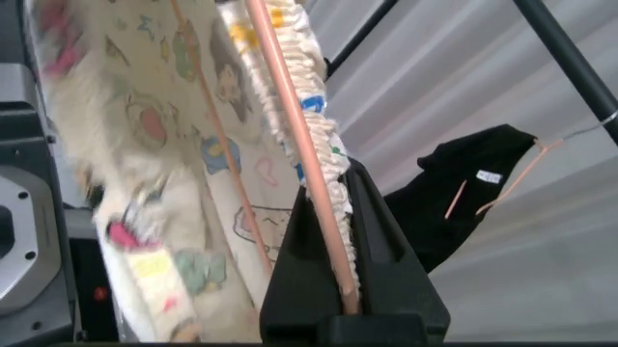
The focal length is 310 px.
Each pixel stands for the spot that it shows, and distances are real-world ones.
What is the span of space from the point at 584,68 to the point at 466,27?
2.147 ft

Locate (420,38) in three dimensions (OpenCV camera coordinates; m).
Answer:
(0.402, -0.478, 1.087)

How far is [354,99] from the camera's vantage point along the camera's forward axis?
1350 mm

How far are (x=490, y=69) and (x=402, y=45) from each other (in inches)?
13.38

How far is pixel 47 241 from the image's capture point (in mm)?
300

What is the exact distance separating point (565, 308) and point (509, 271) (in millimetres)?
147

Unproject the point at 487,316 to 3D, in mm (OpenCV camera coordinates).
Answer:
(564, 448, 954)

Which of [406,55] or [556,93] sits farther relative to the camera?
[406,55]

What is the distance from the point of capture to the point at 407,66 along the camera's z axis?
1141 mm

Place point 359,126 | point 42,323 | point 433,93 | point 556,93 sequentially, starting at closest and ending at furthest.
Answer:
1. point 42,323
2. point 556,93
3. point 433,93
4. point 359,126

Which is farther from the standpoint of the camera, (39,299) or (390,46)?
(390,46)

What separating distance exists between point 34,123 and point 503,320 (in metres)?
1.179

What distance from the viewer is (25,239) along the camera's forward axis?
28.4 centimetres

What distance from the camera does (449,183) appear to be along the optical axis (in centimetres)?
55.0

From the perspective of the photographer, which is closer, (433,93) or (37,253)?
(37,253)

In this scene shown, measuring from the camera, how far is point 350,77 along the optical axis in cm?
136.7

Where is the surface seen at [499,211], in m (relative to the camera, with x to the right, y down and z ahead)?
(0.580, 0.115, 0.922)

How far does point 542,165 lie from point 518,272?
1.028 feet

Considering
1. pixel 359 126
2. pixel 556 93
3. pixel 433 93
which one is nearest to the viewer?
pixel 556 93

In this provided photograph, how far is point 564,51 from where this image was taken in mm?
415

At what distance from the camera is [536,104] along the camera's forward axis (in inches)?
32.59

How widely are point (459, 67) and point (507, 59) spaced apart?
144 mm

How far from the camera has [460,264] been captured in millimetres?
1016
